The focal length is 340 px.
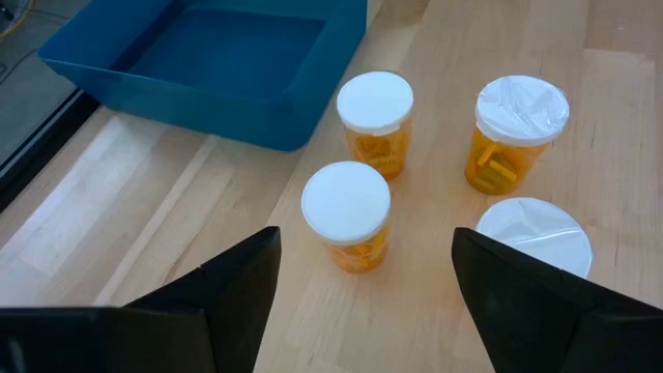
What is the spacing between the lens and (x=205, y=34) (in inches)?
14.99

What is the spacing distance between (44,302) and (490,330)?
300 mm

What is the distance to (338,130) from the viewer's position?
28.1 centimetres

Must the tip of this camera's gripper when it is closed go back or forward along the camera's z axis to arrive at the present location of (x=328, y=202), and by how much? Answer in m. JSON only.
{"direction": "forward", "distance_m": 0.060}

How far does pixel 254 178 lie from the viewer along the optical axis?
10.60 inches

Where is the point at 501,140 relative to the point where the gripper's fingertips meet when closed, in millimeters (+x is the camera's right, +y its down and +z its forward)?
(78, -45, 67)

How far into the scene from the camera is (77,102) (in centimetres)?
33.3

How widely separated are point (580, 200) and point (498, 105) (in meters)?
0.097

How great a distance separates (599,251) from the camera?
20.1 centimetres

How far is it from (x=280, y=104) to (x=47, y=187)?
0.245 metres

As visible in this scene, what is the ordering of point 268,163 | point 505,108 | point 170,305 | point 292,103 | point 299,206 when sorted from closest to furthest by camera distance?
1. point 170,305
2. point 505,108
3. point 292,103
4. point 299,206
5. point 268,163

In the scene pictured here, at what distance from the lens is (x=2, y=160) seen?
0.307 meters

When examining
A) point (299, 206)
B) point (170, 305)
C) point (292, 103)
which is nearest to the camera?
point (170, 305)

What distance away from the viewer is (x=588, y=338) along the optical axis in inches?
2.10

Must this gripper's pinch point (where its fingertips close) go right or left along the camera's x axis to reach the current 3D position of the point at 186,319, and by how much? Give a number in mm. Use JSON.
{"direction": "left", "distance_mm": 36}

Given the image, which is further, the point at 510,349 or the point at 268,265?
the point at 268,265

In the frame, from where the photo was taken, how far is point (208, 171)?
0.919ft

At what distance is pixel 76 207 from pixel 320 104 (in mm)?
225

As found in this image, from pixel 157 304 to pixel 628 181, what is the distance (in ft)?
0.914

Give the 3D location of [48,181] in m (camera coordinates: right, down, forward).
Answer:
(-0.262, -0.007, 0.304)

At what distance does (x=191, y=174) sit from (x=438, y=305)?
216 mm

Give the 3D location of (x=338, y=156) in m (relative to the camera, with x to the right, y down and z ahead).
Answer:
(0.003, -0.026, 0.267)

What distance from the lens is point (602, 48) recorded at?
284mm

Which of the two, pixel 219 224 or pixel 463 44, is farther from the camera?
pixel 463 44

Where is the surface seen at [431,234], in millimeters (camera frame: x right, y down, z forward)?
(64, 30, 223)

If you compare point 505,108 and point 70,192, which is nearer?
point 505,108

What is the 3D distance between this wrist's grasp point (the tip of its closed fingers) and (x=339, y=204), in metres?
0.060
